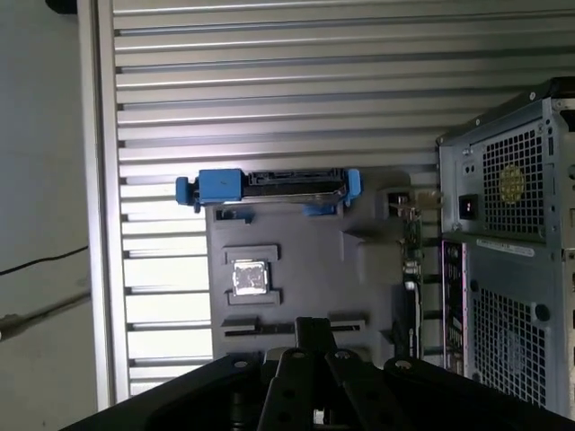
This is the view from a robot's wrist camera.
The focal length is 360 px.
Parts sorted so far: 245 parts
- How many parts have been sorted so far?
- 245 parts
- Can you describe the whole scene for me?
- A dark gray holder with computer parts in it sits on a ribbed metal work surface. A computer case with mesh vents stands on the right, and a black gripper reaches in from the bottom. Part of the floor with a dark cable shows on the left.
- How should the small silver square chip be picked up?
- Gently, by its edges
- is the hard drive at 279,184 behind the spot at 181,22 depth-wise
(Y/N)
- N
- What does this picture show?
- It shows a robot gripper above a gray holder of computer parts, next to a computer case on a slatted metal surface.
